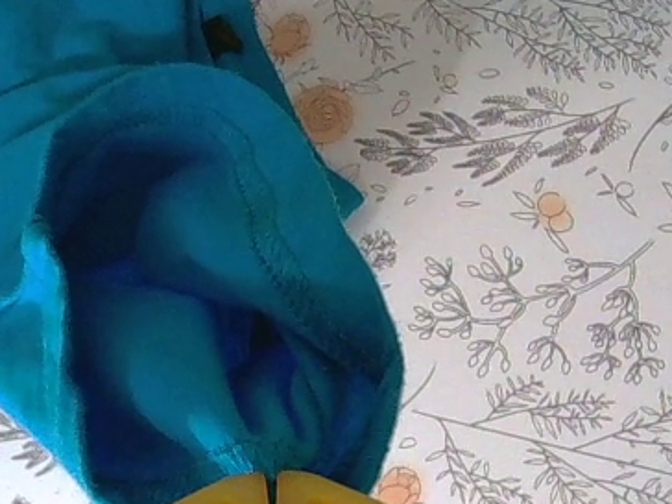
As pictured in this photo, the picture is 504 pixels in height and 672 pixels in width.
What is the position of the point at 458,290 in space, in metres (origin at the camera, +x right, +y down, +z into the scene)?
(0.050, 0.016, 0.308)

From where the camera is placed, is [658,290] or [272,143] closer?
[272,143]

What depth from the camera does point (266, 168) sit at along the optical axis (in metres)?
0.150

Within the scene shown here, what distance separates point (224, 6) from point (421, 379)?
0.608 feet

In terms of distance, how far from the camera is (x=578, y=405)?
11.87 inches

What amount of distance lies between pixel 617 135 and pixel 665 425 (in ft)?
0.385

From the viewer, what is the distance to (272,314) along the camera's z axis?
0.144 meters

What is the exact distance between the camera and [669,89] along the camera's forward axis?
30.6 cm

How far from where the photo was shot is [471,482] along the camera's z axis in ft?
0.993

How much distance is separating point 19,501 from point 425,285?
207mm

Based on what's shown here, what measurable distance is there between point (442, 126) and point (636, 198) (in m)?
0.083

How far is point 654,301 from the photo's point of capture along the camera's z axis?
0.990 ft

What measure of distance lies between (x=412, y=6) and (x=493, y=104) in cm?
5.6

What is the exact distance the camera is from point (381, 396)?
0.134 metres

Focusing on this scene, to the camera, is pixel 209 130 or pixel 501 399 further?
pixel 501 399

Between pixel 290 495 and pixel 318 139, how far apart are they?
24.6cm

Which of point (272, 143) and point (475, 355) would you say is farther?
point (475, 355)

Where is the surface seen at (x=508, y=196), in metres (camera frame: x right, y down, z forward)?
(0.071, -0.023, 0.309)

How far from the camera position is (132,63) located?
0.304 metres

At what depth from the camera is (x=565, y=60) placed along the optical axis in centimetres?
31.0

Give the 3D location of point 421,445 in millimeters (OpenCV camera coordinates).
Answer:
(35, 80, 305)
